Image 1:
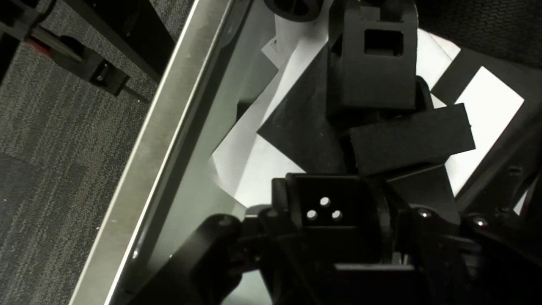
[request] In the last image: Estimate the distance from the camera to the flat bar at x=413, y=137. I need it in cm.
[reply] 19.3 cm
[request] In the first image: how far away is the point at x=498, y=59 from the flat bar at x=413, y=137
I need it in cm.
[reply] 11.4 cm
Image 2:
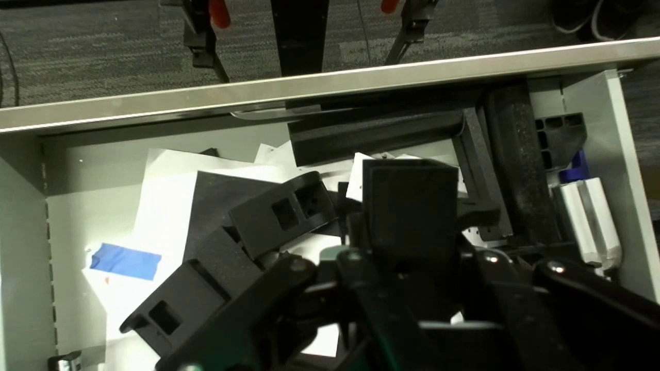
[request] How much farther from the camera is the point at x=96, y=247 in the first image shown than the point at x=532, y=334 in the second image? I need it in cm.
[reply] 5.9 cm
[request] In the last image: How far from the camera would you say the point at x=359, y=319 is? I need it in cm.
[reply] 9.2 cm
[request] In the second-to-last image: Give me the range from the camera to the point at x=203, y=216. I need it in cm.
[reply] 21.7 cm
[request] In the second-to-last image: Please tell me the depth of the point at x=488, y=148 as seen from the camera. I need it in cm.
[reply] 23.4 cm
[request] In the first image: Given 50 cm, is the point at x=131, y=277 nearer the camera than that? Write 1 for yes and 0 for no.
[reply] 1
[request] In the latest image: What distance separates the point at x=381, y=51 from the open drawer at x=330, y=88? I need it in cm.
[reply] 89.0 cm
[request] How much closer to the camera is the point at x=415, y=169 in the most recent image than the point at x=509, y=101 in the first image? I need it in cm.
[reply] 9.3 cm
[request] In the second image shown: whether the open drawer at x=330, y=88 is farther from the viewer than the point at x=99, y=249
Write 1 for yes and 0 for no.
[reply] 0
